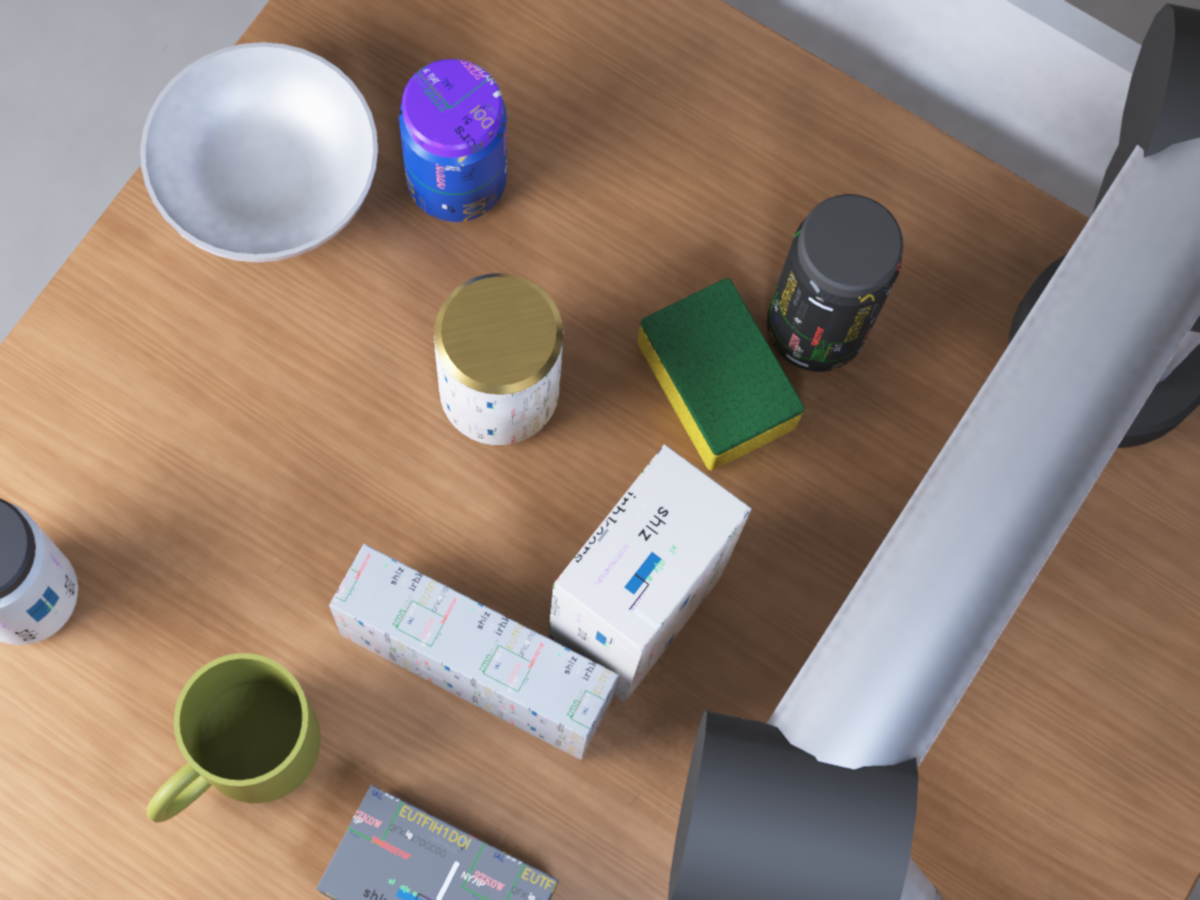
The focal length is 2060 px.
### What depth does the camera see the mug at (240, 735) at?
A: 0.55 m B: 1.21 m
B

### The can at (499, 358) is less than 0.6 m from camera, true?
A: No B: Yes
A

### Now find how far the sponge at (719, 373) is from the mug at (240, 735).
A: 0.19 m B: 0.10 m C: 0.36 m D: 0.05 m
C

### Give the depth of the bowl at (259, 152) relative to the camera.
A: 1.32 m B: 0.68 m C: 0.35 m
A

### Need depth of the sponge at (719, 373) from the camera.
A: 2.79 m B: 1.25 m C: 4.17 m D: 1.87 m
B

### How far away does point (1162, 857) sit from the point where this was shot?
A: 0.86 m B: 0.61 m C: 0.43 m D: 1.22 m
D

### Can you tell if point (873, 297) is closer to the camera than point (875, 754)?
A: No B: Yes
A

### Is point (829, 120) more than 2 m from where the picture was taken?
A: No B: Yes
A

